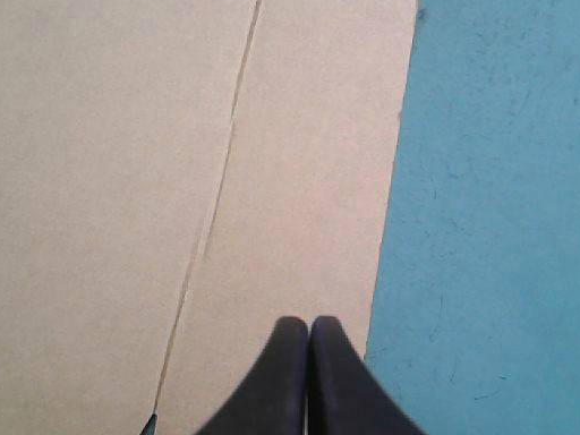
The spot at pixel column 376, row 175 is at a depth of 13.0 in.
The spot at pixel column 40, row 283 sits 11.9 in from the camera.
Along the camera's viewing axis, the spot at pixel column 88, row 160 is 12.7 in out.
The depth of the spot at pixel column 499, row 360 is 12.0 in.
